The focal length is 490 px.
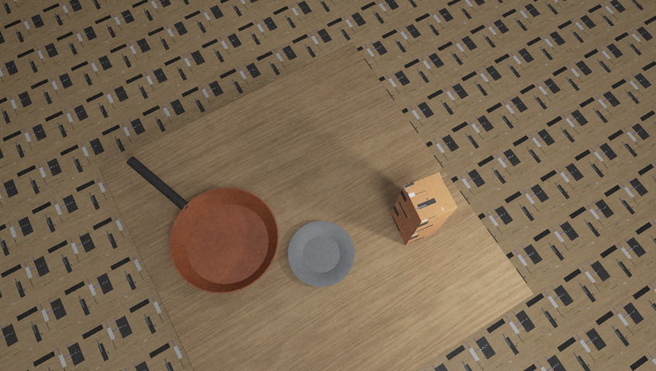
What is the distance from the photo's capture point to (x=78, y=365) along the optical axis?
1893 mm

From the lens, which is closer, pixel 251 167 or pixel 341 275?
pixel 341 275

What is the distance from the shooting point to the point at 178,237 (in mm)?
1094

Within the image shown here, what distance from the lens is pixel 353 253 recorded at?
109.9 cm

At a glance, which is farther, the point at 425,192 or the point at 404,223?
the point at 404,223

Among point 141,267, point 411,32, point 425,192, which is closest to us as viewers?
point 425,192

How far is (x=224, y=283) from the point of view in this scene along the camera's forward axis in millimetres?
1083

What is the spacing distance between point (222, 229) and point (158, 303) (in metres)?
1.031

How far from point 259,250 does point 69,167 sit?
147.5cm

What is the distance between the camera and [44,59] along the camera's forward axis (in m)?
2.368

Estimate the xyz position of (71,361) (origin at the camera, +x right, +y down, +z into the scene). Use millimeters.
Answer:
(-993, 681, 1899)

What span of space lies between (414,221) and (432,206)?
2.18 inches

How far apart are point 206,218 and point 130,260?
107.7cm

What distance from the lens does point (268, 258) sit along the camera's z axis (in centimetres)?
108.5

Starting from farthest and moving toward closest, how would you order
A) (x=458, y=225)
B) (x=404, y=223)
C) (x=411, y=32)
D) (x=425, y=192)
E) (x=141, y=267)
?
(x=411, y=32) → (x=141, y=267) → (x=458, y=225) → (x=404, y=223) → (x=425, y=192)

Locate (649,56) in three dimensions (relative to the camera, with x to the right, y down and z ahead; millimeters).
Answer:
(1576, -632, 2405)

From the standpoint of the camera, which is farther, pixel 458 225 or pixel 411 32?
pixel 411 32

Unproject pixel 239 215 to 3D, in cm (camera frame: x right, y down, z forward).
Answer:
(-20.5, 6.9, 113.7)

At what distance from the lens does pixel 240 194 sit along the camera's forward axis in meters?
1.123

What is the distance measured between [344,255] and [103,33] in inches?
77.60

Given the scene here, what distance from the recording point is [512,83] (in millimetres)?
2346

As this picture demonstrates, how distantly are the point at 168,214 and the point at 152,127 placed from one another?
1233mm

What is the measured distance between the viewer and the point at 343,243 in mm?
1110
